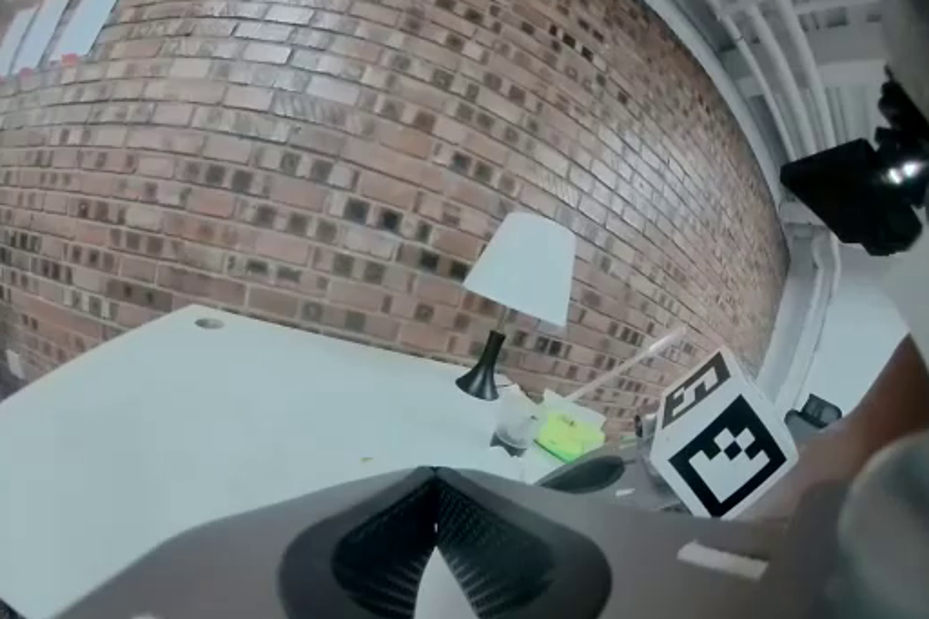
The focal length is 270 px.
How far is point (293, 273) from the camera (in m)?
0.55
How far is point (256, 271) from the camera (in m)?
0.53
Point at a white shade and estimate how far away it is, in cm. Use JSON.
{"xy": [523, 271], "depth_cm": 44.2}
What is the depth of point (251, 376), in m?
0.35
